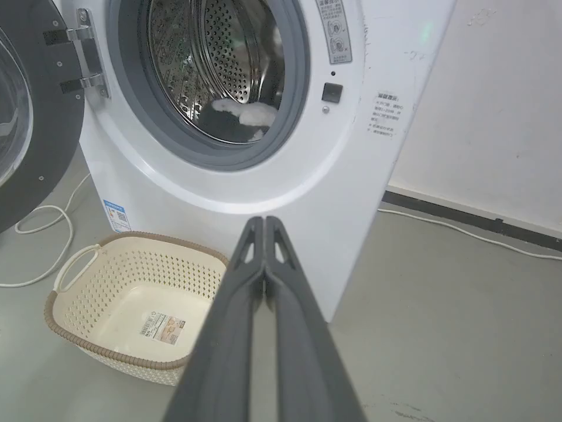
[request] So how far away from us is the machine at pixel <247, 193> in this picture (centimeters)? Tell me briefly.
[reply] The machine at pixel <247, 193> sits 51 centimeters from the camera.
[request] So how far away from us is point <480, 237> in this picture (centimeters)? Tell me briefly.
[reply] Point <480, 237> sits 90 centimeters from the camera.
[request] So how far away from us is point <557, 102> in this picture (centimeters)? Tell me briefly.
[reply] Point <557, 102> sits 69 centimeters from the camera.
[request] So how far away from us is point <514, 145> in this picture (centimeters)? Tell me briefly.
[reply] Point <514, 145> sits 78 centimeters from the camera.
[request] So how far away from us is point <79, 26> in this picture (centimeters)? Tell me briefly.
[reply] Point <79, 26> sits 43 centimeters from the camera.
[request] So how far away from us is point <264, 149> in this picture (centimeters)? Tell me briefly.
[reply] Point <264, 149> sits 44 centimeters from the camera.
